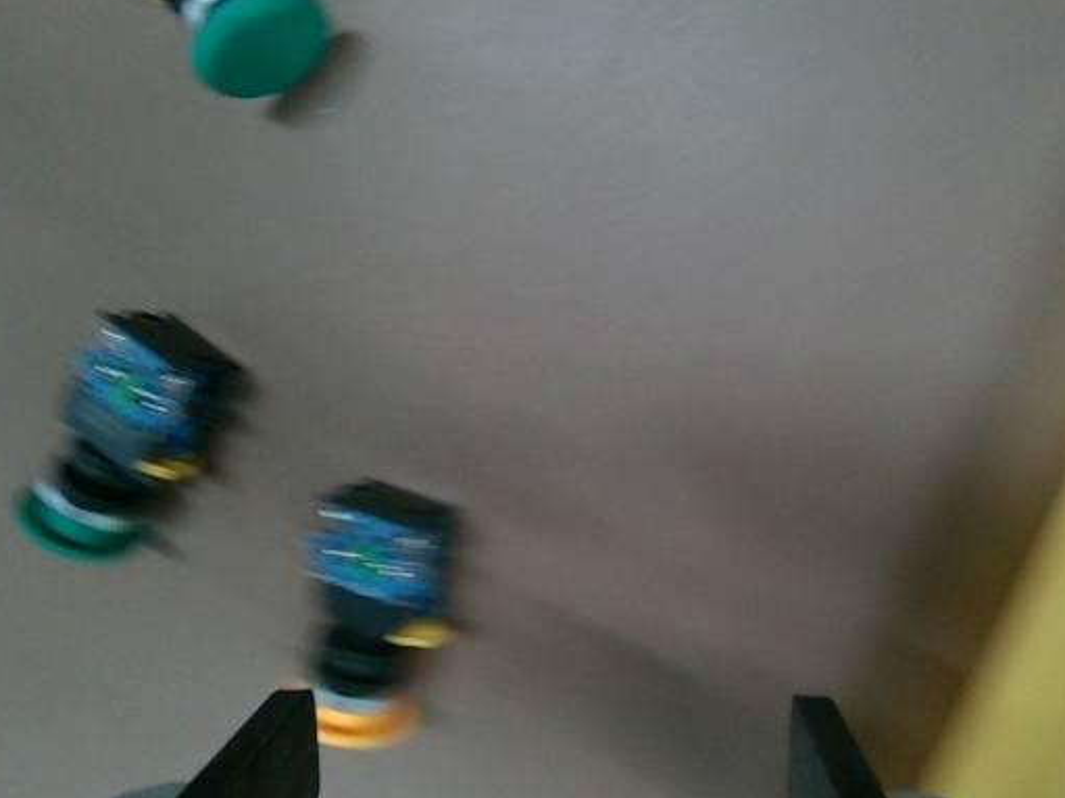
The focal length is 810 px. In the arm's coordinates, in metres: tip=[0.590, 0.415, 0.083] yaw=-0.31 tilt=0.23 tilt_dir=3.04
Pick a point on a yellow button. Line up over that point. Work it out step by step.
Yellow button: pixel (424, 634)
Spot straight below the gripper: (636, 572)
Offset right in the image ≈ -0.062 m
Offset up in the image ≈ -0.017 m
Image right, in the arm's axes = (cos(yaw), sin(yaw)) = (cos(-0.31), sin(-0.31)) = (0.952, -0.305)
Image up, in the arm's axes = (-sin(yaw), cos(yaw)) = (0.305, 0.952)
Move = offset right × image right + offset up × image up = -0.062 × (0.952, -0.305) + (-0.017) × (0.305, 0.952) = (-0.064, 0.003) m
Goal = tip + move = (0.590, 0.415) + (-0.064, 0.003) = (0.526, 0.418) m
Distance to move = √((-0.064)² + 0.003²) = 0.064 m
Lined up already (within 0.02 m)? 0.064 ≥ 0.02, so no
